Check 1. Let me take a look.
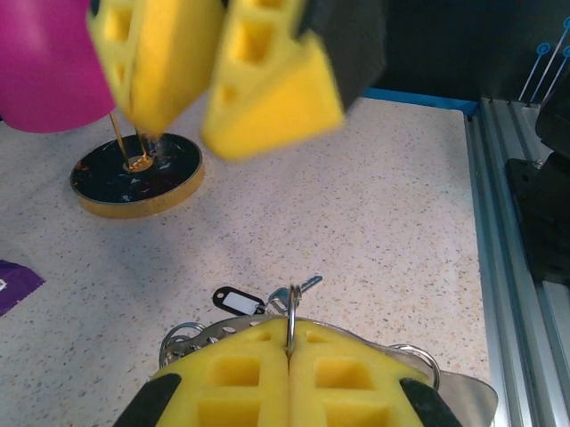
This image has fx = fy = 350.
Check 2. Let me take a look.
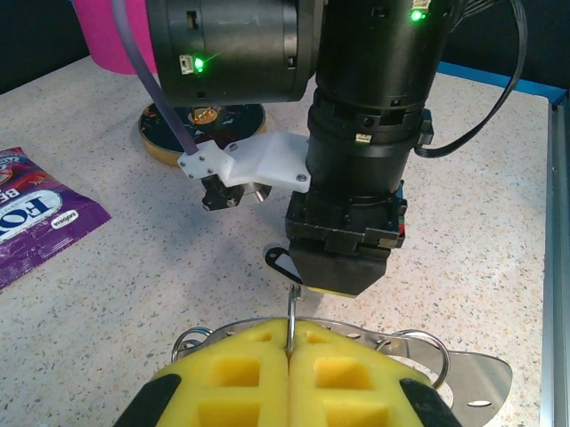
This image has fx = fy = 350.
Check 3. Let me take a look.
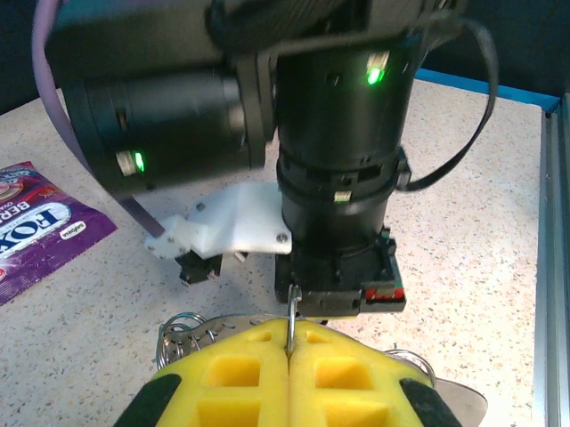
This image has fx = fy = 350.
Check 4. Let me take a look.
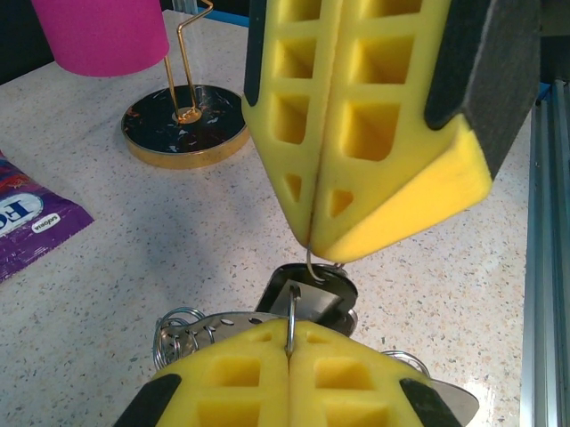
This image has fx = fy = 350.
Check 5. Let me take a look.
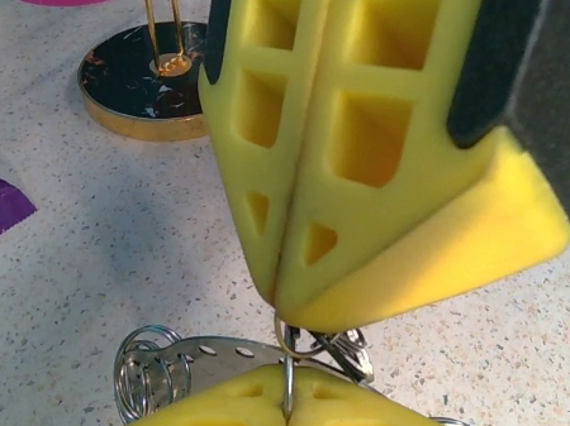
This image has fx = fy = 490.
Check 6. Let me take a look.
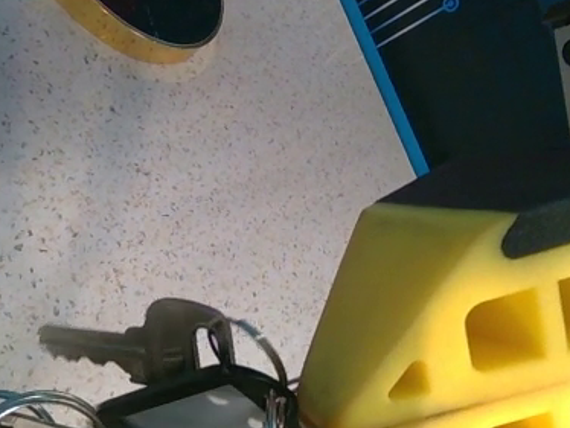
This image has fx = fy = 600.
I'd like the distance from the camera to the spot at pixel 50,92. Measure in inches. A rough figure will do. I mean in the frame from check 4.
approx. 19 in

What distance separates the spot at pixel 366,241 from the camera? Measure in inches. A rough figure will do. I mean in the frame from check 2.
approx. 7 in

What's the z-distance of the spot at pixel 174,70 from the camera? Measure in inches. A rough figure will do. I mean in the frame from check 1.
approx. 4 in

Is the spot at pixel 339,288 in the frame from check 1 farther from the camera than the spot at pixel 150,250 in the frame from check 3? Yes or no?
yes

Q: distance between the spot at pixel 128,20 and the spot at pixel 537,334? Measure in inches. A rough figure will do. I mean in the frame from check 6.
approx. 13 in

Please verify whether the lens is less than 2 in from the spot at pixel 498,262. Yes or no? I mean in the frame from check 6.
no

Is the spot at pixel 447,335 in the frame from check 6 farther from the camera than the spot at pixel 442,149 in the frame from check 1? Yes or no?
no

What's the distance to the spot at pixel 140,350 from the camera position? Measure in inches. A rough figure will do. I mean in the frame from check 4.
approx. 10 in

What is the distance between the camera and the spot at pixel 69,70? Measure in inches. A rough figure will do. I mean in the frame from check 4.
approx. 9 in

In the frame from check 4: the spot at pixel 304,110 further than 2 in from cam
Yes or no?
yes

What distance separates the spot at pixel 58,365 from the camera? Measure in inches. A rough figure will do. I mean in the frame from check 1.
approx. 10 in

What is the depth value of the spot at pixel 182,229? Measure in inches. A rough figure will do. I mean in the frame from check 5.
approx. 13 in

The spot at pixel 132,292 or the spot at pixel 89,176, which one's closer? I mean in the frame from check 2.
the spot at pixel 132,292

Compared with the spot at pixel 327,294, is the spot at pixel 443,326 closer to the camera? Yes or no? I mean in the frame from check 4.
no

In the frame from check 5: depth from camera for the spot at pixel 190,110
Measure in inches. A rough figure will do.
approx. 15 in

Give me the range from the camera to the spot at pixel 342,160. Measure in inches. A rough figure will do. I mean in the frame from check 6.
approx. 21 in

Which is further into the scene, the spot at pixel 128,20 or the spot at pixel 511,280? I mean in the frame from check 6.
the spot at pixel 128,20

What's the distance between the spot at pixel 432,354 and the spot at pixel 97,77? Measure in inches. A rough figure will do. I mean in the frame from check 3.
approx. 11 in

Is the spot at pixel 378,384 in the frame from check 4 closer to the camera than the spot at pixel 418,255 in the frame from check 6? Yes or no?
yes

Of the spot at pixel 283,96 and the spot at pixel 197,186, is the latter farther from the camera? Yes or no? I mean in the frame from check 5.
yes

